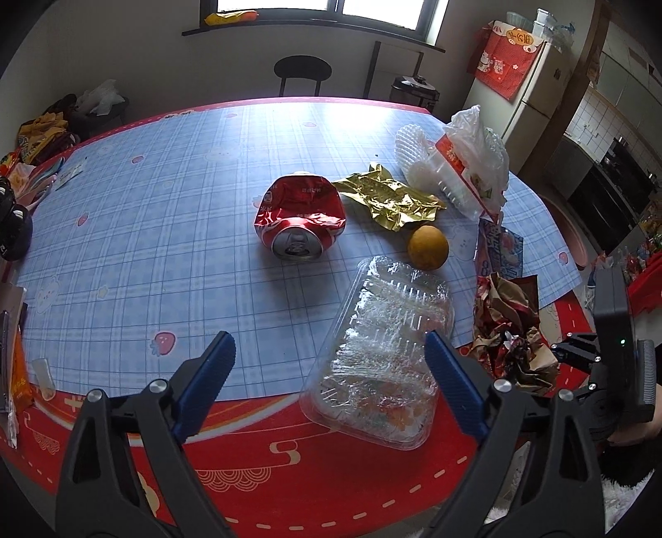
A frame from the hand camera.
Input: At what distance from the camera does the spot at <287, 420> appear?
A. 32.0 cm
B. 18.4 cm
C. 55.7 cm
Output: B
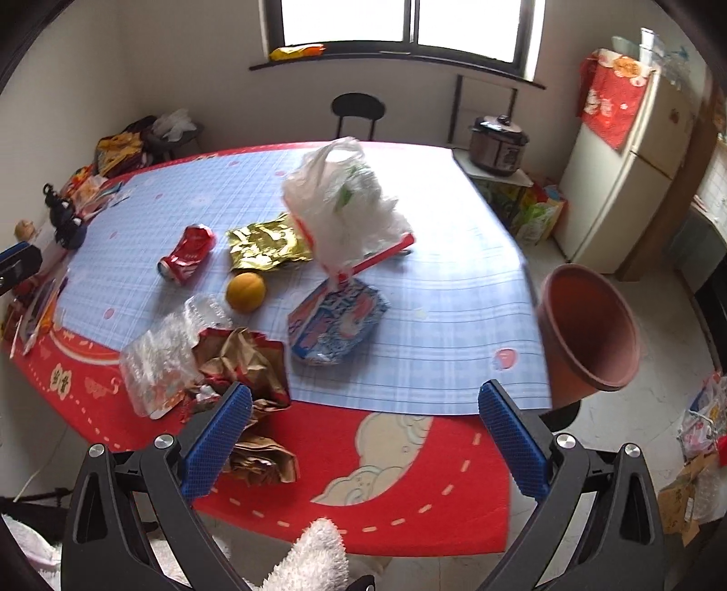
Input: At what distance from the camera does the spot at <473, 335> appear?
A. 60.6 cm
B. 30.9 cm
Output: B
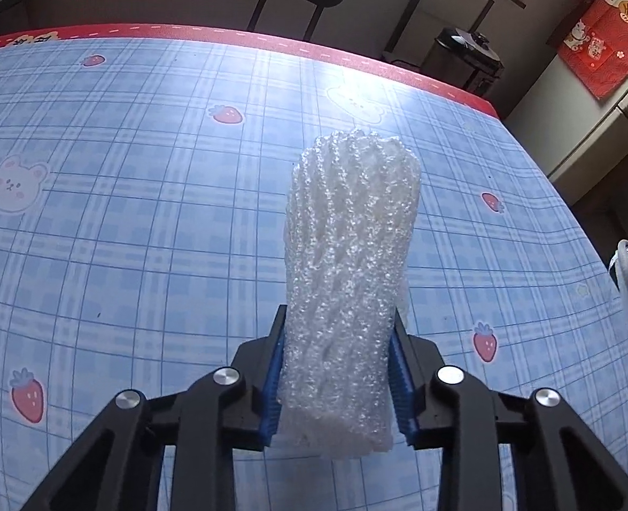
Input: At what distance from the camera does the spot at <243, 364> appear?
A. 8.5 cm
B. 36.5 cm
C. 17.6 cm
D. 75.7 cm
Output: A
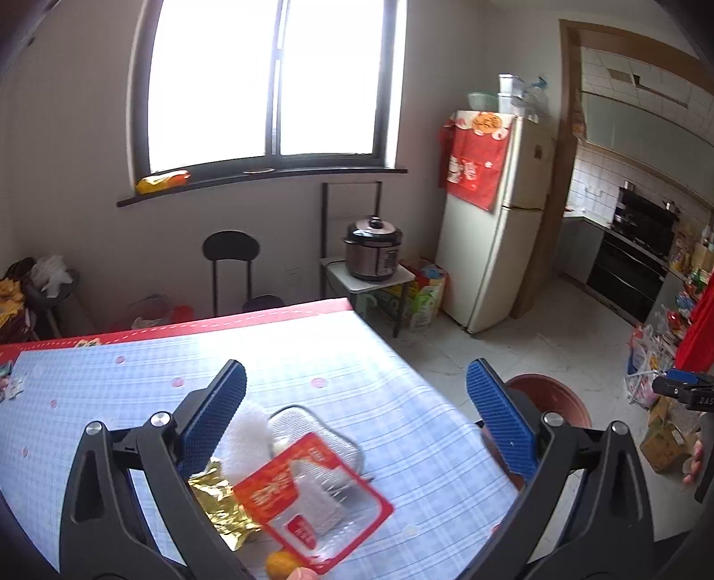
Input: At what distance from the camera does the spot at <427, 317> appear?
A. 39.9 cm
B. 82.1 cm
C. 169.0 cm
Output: C
